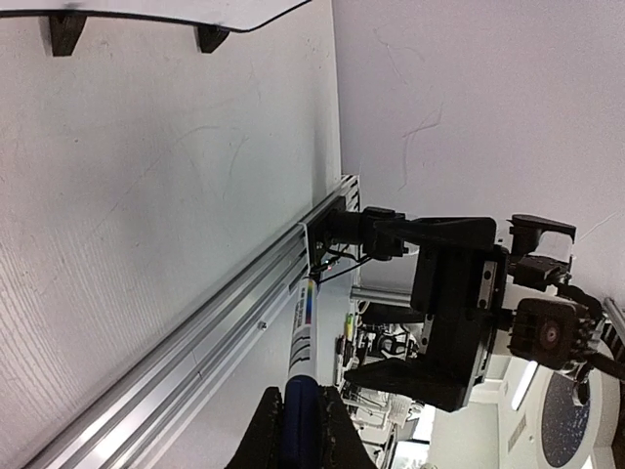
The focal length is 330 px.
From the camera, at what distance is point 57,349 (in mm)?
169

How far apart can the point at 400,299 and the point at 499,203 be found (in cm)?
36.0

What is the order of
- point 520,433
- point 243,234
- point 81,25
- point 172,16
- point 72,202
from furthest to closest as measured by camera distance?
1. point 520,433
2. point 243,234
3. point 172,16
4. point 72,202
5. point 81,25

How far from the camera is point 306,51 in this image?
0.509m

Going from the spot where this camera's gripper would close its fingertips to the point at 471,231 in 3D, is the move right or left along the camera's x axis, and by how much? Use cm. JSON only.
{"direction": "right", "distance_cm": 10.7}

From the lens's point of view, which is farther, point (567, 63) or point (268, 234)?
point (567, 63)

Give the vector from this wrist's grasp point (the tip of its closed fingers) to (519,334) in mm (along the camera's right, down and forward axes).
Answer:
(128, 11, 69)

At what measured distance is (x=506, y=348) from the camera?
186 millimetres

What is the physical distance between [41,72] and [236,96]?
227mm

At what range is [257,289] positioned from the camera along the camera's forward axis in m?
0.404

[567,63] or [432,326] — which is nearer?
[432,326]

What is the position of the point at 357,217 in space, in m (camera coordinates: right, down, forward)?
(0.093, -0.019, 0.573)

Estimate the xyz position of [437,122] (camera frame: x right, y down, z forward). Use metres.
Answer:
(0.292, -0.230, 0.661)

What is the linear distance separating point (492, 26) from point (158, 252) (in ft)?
2.436

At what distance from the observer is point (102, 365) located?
0.673ft

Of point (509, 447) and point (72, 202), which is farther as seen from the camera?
point (509, 447)

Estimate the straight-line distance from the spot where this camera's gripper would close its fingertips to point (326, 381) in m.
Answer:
0.726

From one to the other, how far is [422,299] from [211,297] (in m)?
0.214

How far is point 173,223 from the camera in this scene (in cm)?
27.7

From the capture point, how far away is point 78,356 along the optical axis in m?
0.185

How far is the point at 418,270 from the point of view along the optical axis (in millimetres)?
238

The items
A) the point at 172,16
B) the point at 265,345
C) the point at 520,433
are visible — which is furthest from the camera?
the point at 520,433

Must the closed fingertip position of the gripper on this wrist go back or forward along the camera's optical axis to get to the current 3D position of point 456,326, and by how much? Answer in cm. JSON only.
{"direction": "forward", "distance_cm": 11.3}

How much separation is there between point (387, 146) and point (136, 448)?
0.707m

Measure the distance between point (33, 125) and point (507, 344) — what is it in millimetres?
333

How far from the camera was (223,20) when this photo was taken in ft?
0.845

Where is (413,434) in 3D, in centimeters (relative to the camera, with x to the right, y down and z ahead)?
(91.0, 171.1, 230.6)
